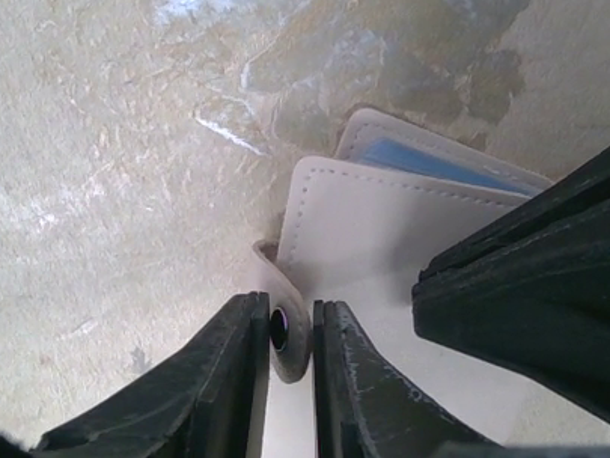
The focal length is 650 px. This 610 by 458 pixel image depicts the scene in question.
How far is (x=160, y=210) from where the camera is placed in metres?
0.184

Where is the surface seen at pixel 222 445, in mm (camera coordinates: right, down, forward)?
(-10, 26, 79)

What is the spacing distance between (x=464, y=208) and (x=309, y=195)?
0.127 feet

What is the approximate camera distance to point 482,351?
0.474ft

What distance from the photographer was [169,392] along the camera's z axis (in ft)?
0.292

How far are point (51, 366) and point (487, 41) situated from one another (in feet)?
0.516

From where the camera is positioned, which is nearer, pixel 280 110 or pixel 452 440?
pixel 452 440

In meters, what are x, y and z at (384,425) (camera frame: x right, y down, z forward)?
(0.009, 0.023, 0.077)

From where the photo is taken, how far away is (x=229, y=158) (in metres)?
0.180

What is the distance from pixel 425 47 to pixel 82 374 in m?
0.138

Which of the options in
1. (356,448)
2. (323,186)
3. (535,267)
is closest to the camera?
(356,448)

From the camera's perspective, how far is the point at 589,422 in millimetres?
202

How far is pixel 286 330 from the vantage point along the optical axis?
15.7 centimetres

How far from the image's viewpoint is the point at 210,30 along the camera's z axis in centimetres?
17.0

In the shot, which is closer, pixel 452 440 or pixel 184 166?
pixel 452 440

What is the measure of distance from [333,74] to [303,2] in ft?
0.067

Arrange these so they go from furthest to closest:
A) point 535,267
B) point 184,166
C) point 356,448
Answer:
point 184,166
point 535,267
point 356,448

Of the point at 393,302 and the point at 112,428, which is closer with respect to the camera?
the point at 112,428

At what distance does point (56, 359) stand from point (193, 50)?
0.101 meters

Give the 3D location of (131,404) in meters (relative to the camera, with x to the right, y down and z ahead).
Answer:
(-0.022, 0.023, 0.085)

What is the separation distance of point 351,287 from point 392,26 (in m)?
0.069

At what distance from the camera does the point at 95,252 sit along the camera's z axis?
0.617 feet

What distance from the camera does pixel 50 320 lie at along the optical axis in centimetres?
19.4
